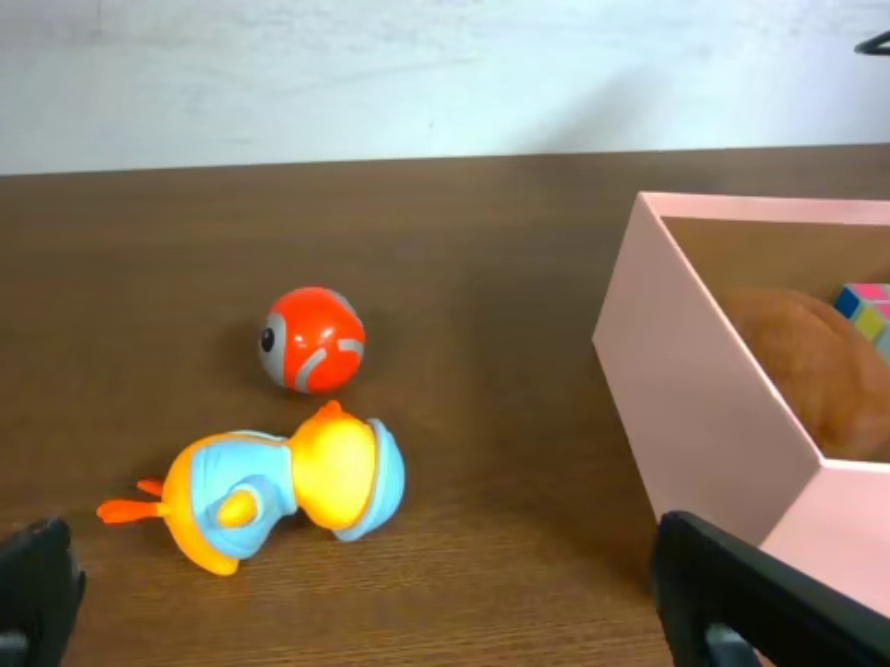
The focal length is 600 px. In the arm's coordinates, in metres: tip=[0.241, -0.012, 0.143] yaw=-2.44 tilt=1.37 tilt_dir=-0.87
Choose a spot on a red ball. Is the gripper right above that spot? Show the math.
Red ball: at (314, 334)
Spot straight below the gripper: below the picture
Offset right in the picture ≈ -0.028 m
Offset up in the picture ≈ 0.191 m
Picture right, in the arm's axes = (cos(yaw), sin(yaw)) = (cos(-2.44), sin(-2.44)) = (-0.764, -0.645)
Picture up, in the arm's axes = (-sin(yaw), cos(yaw)) = (0.645, -0.764)
Move = offset right × picture right + offset up × picture up = -0.028 × (-0.764, -0.645) + 0.191 × (0.645, -0.764) = (0.145, -0.128) m
Goal = tip + move = (0.241, -0.012) + (0.145, -0.128) = (0.386, -0.140) m
Distance to move = √(0.145² + (-0.128)²) = 0.193 m
Lined up (within 0.02 m)? 0.193 ≥ 0.02, so no
